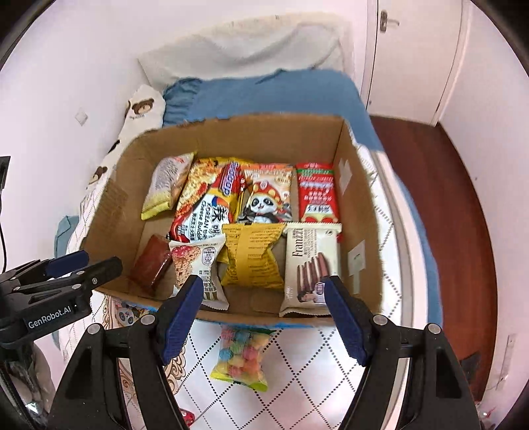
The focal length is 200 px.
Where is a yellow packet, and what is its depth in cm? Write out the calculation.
Pixel: (253, 255)
Endpoints: (249, 286), (253, 223)
Apparent span = sqrt((253 - 249)^2 + (286 - 223)^2) = 63 px
Real span: about 7.9 cm
Depth = focal length * real span / apparent span = 200 * 7.9 / 63 = 25.1 cm
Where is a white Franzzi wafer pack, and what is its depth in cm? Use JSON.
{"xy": [312, 265], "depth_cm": 23.2}
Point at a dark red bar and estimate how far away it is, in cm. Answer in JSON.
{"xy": [150, 261], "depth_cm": 27.2}
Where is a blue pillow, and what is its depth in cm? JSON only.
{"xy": [264, 93], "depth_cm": 104.2}
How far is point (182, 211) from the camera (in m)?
0.285
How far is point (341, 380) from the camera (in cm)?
19.3
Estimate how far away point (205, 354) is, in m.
0.235
